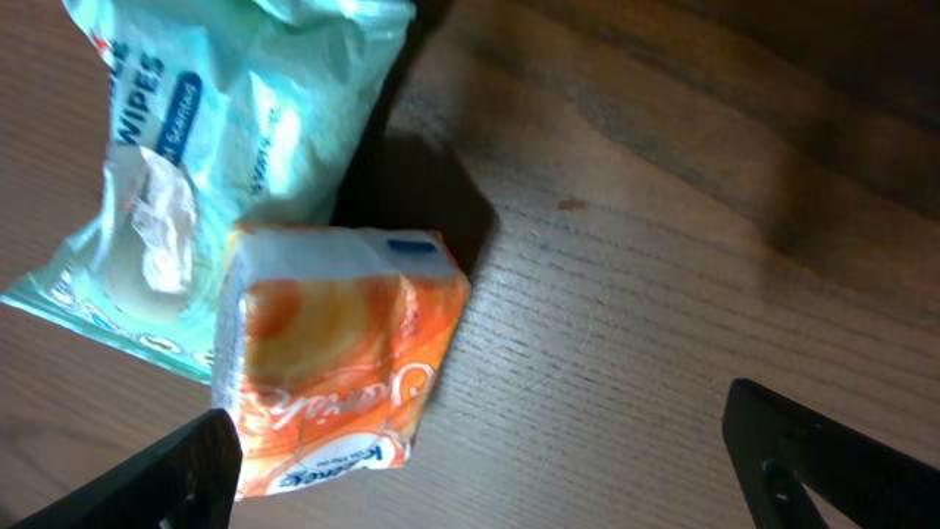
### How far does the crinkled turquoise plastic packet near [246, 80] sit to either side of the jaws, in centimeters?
4.2 cm left to line up with the crinkled turquoise plastic packet near [246, 80].

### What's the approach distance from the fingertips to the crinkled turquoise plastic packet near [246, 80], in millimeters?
25 mm along the approach axis.

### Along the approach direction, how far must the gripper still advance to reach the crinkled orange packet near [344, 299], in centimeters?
1.5 cm in the pointing direction.

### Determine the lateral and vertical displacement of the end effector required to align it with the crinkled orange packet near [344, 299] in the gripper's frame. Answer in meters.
The in-plane displacement from the gripper axis to the crinkled orange packet near [344, 299] amounts to 0.025 m left and 0.023 m up.

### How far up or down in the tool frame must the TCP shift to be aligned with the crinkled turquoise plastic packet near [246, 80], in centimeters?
The TCP, moving up or down in the gripper frame to center on the crinkled turquoise plastic packet near [246, 80], needs to go 6.5 cm up.

